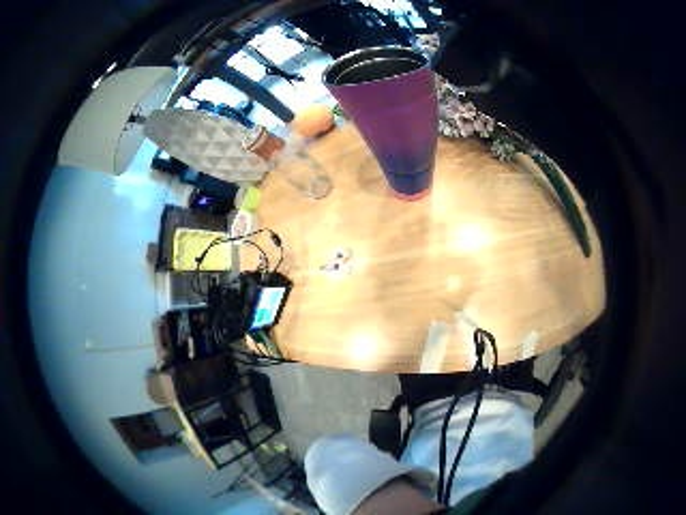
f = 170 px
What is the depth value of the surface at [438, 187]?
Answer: around 17.1 cm
